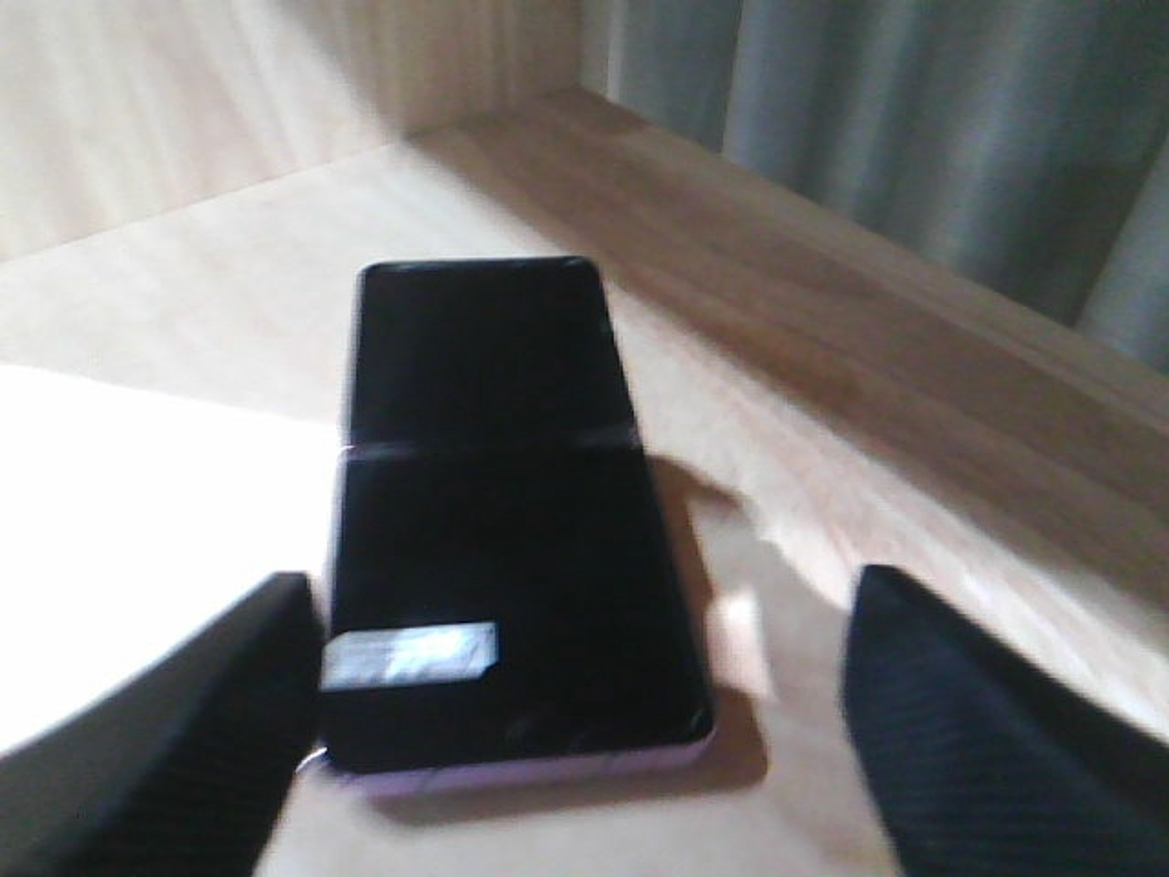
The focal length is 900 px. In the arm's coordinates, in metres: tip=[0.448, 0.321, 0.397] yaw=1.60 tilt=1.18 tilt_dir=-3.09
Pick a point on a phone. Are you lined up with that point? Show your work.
Phone: at (490, 494)
Going straight down, the gripper lands at: (589, 843)
Offset right in the picture ~ -0.025 m
Offset up in the picture ~ 0.083 m
Picture right, in the arm's axes = (cos(yaw), sin(yaw)) = (cos(1.60), sin(1.60)) = (-0.029, 1.000)
Picture up, in the arm's axes = (-sin(yaw), cos(yaw)) = (-1.000, -0.029)
Move = offset right * picture right + offset up * picture up = -0.025 * (-0.029, 1.000) + 0.083 * (-1.000, -0.029) = (-0.082, -0.027) m
Target = tip + move = (0.448, 0.321) + (-0.082, -0.027) = (0.366, 0.294) m
Length of the move = sqrt((-0.082)**2 + (-0.027)**2) = 0.086 m
Lined up (within 0.02 m)? 0.086 >= 0.02, so no
